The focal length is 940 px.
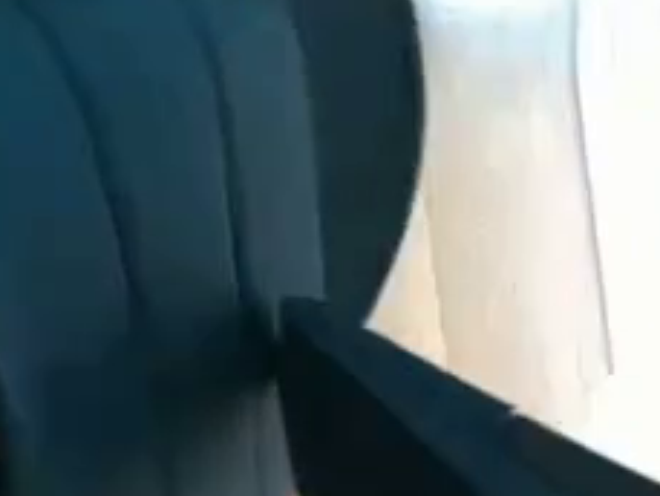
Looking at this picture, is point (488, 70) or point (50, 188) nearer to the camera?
point (50, 188)

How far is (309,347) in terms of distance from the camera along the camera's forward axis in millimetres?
96

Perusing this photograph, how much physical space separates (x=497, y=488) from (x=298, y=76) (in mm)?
70

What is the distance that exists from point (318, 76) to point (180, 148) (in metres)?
0.04

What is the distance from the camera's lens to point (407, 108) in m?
0.16

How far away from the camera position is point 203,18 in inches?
4.20

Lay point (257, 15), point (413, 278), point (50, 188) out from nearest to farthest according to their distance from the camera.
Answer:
point (50, 188) < point (257, 15) < point (413, 278)

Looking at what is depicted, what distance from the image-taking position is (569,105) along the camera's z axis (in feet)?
0.78

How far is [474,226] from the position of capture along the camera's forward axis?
0.719 feet

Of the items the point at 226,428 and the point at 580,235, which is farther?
the point at 580,235

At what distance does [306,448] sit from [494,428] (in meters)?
0.03

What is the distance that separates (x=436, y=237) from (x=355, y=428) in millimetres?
127

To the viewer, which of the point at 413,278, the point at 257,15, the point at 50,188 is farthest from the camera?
the point at 413,278

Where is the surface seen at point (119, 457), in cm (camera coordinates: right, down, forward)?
(-2.1, 2.1, 9.2)

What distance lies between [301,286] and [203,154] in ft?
0.08

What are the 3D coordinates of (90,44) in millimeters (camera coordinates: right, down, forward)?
(-24, -21, 92)

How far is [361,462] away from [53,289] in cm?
3.1

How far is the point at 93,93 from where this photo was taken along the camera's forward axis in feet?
0.30

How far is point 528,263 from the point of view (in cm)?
23.3

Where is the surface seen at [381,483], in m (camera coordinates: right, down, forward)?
(0.004, 0.019, 0.082)

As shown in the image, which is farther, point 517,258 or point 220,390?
point 517,258

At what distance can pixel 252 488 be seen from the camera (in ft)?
0.37

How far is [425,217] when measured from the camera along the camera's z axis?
20.8 cm
